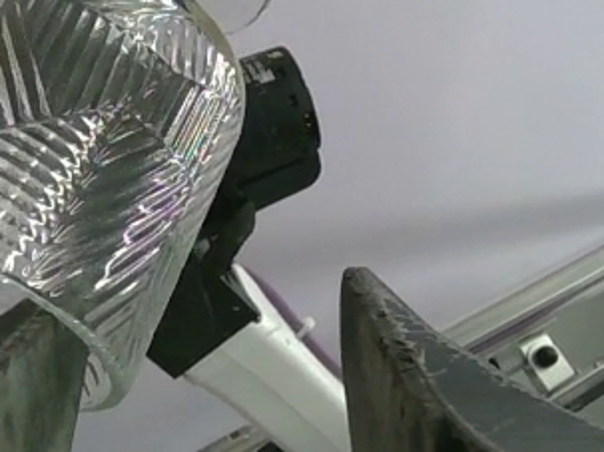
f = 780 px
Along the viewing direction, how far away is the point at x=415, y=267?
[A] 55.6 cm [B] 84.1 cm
[B] 84.1 cm

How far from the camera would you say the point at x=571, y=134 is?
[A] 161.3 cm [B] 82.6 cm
[B] 82.6 cm

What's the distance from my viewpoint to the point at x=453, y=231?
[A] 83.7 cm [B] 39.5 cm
[A] 83.7 cm

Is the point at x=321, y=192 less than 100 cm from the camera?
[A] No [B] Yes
[B] Yes

